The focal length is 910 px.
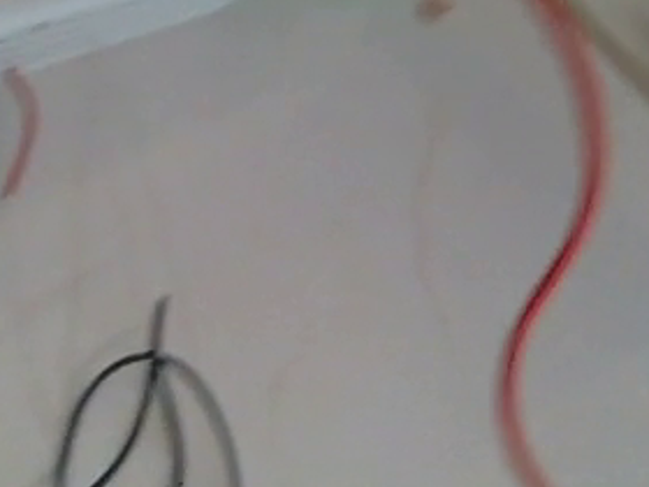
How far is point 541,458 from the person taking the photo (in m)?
0.45

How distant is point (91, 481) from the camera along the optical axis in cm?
34.2

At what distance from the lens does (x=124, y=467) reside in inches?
13.83

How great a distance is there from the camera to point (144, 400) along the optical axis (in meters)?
0.37

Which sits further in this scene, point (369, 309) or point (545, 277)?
point (545, 277)

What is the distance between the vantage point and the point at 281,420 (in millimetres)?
394

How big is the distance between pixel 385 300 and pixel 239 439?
112 mm

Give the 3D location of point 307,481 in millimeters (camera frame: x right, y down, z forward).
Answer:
(-7, 97, 386)

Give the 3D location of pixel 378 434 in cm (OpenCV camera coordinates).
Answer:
(2.4, 8.4, 41.4)

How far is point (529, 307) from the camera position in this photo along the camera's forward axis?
0.50 meters

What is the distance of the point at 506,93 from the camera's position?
1.945 ft

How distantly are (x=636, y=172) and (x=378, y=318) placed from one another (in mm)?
266

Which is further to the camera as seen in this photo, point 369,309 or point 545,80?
point 545,80

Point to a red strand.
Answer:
[541,295]

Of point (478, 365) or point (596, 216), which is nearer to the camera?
point (478, 365)

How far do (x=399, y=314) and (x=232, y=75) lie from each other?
0.15m

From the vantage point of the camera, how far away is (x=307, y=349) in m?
0.42

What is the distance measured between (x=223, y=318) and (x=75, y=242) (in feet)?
0.24
